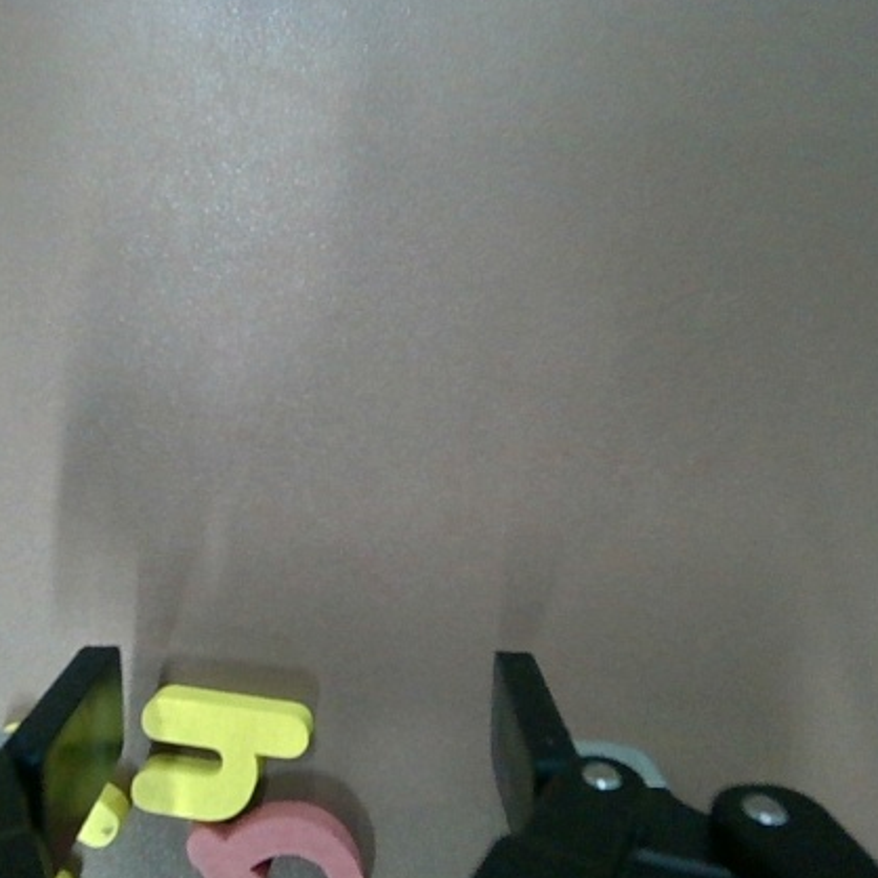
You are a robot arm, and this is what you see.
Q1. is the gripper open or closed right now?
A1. the gripper is open, with a wide gap between its two black fingers.

Q2. Straight-line distance, gripper fingertips to the red foam letter at (278, 858)?
A2. 3.4 cm

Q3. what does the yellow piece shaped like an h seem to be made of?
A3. it looks like it's made of soft foam.

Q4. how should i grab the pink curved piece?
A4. pinch it gently by its sides

